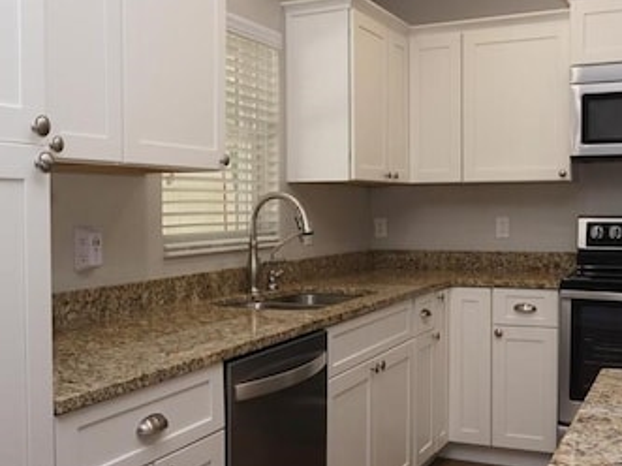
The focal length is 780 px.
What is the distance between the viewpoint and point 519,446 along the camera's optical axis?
12.4 ft

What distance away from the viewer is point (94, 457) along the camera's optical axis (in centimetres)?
155

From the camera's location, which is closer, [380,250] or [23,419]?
[23,419]

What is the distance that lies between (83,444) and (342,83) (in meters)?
2.38

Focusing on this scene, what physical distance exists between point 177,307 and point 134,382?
45.5 inches

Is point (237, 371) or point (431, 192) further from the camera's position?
point (431, 192)

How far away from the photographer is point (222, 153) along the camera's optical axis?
2422 mm

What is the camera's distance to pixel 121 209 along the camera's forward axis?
2.55 m

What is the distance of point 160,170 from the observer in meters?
2.34

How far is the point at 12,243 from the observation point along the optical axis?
4.55 ft

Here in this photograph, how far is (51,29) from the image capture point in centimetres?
171

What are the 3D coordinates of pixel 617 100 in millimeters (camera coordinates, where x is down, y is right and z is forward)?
(-610, 1410, 3708)

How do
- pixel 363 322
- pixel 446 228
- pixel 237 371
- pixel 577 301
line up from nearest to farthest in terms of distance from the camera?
1. pixel 237 371
2. pixel 363 322
3. pixel 577 301
4. pixel 446 228

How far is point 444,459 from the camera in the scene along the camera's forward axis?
13.1 ft

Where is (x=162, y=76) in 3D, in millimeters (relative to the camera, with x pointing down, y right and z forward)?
(-426, -405, 2115)

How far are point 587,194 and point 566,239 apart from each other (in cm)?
26

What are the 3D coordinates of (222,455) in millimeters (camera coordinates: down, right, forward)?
(563, -224, 1955)

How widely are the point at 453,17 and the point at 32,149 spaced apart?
3.43 meters

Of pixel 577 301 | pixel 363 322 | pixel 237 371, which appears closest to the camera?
pixel 237 371

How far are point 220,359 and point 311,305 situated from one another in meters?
1.25

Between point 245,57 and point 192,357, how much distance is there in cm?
182

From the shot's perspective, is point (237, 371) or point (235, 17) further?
point (235, 17)

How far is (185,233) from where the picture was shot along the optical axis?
2899 mm
